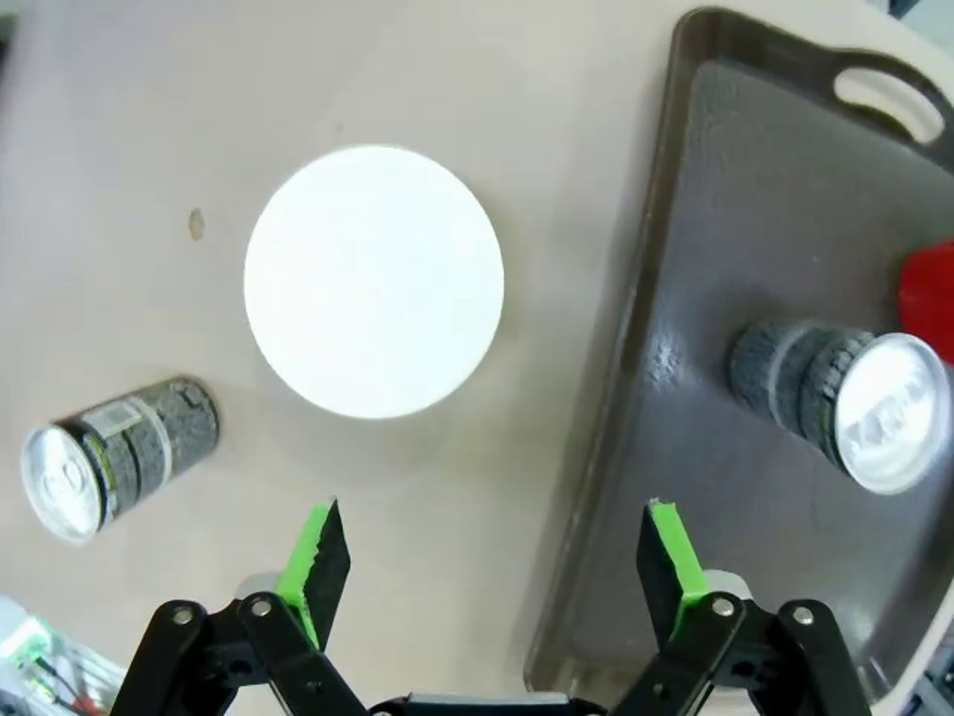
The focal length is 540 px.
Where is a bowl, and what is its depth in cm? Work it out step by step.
Pixel: (374, 278)
Opposite edges: (279, 377), (468, 188)
Size in pixels = sqrt((468 - 279)^2 + (377 - 188)^2) = 267 px
Actual size: about 11.4 cm
Distance = focal length * actual size / size in pixels = 540 * 11.4 / 267 = 23.1 cm
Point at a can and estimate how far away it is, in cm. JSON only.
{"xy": [112, 455], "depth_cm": 19.0}
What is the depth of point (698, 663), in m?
0.080
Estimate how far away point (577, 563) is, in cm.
28.0
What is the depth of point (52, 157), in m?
0.272
